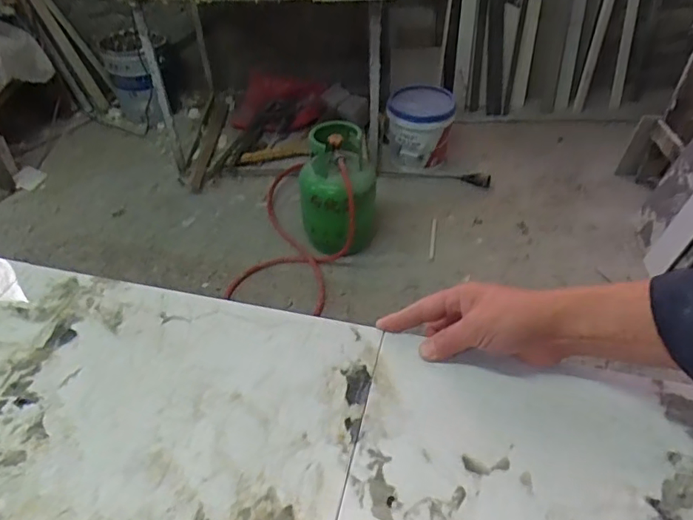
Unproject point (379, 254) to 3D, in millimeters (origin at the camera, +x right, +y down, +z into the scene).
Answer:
(120, -21, 1961)

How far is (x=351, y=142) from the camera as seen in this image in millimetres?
1801

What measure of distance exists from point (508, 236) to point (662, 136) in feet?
2.30

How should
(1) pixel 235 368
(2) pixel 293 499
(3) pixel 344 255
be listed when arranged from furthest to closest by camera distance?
(3) pixel 344 255, (1) pixel 235 368, (2) pixel 293 499

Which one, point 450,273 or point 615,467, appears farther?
point 450,273

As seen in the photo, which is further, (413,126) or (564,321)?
(413,126)

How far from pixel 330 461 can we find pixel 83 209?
208.8 centimetres

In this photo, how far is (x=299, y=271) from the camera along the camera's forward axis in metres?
1.86

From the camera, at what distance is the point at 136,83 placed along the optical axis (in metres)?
2.52

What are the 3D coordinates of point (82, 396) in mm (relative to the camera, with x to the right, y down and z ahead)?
(-227, 117, 467)

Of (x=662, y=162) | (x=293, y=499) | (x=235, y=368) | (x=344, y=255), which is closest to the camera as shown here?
(x=293, y=499)

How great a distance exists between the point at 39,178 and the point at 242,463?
7.716 feet

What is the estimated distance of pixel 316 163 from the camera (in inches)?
69.56

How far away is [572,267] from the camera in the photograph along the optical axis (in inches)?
77.06

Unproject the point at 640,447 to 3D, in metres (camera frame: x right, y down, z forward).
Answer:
(0.233, 0.149, 0.432)

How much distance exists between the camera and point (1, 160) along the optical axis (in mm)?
2164

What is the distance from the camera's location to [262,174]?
2.31 meters

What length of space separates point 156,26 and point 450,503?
2.55 metres

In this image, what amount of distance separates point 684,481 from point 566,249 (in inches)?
66.88

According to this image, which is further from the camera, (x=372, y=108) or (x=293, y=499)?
(x=372, y=108)

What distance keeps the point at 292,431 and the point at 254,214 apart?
1.72 m

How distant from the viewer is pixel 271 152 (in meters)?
2.45

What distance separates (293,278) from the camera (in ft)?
6.00
